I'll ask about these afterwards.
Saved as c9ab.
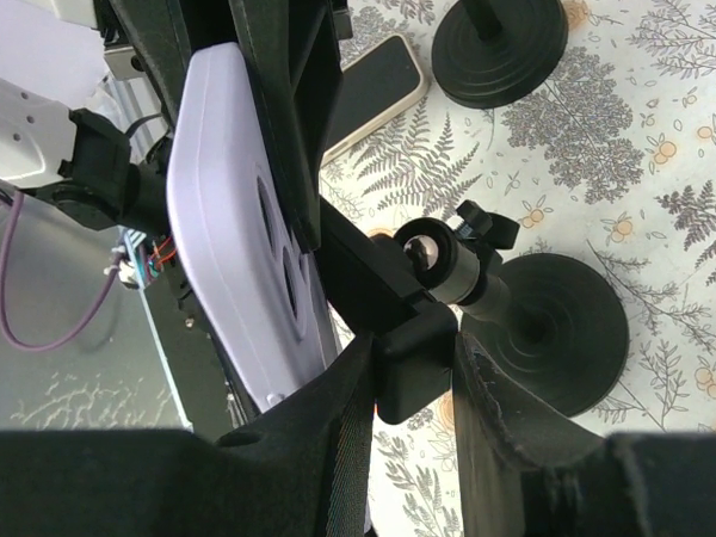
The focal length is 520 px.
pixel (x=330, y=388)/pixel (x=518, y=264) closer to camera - pixel (x=330, y=388)
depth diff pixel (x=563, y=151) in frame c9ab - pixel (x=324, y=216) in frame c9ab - 21 centimetres
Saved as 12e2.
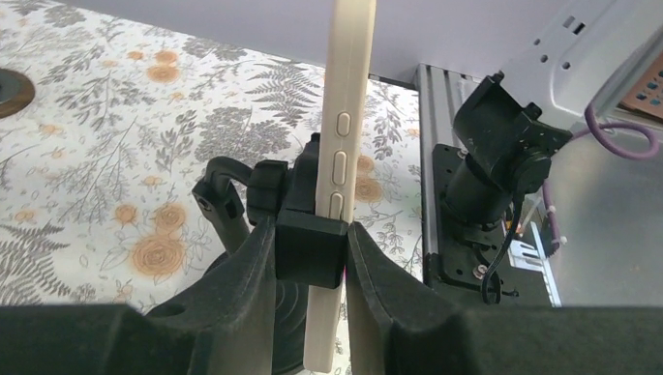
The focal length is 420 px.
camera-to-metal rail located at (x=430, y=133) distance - 55 centimetres
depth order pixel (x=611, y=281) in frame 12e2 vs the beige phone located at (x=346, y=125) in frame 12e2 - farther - pixel (x=611, y=281) in frame 12e2
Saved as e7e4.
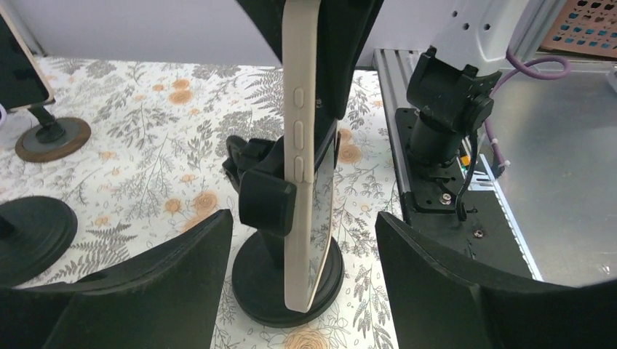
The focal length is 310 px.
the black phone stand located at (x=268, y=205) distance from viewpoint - 13 centimetres
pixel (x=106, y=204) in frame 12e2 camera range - 38 centimetres
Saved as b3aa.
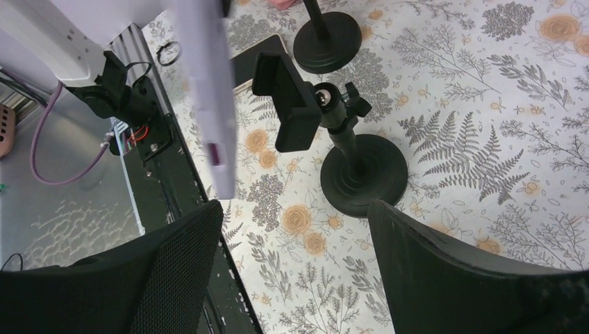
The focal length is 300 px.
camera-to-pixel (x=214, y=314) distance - 41 centimetres
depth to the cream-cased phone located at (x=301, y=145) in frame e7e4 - 12 centimetres
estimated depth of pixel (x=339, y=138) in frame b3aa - 27 centimetres
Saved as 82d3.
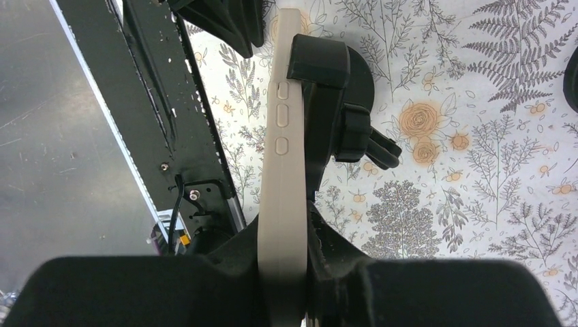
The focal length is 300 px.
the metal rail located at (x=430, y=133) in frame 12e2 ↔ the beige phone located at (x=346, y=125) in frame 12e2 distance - 45 centimetres
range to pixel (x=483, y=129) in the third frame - 48 centimetres
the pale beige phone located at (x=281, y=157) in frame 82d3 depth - 9 centimetres
